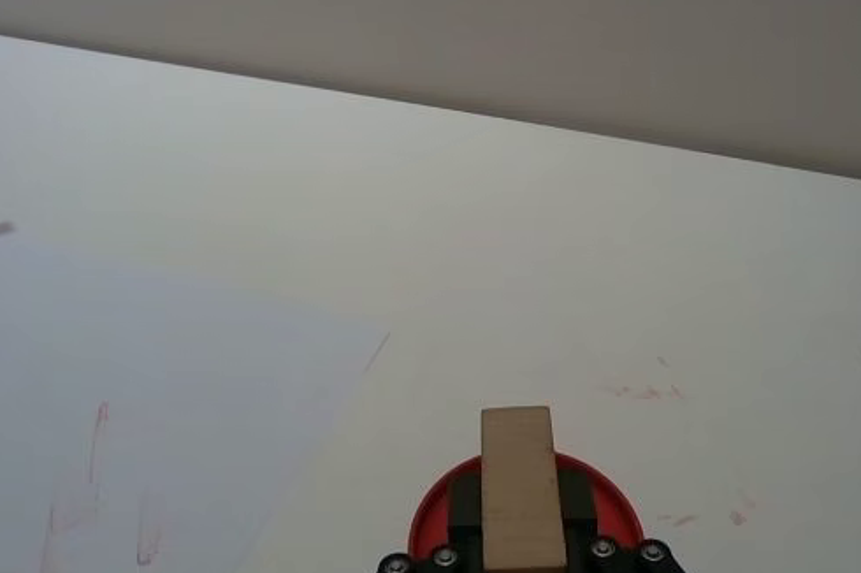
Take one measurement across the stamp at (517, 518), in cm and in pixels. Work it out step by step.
Actual size ~ 1.7 cm
Endpoints: (483, 520), (563, 516)
Apparent size = sqrt((563 - 483)**2 + (520 - 516)**2) = 80 px
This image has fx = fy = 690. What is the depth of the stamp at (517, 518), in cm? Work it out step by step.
Distance = focal length * actual size / apparent size = 690 * 1.7 / 80 = 14.7 cm
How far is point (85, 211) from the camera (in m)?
0.321
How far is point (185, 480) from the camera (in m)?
0.225
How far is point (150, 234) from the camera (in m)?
0.309
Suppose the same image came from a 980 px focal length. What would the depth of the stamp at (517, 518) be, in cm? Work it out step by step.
Distance = focal length * actual size / apparent size = 980 * 1.7 / 80 = 20.8 cm
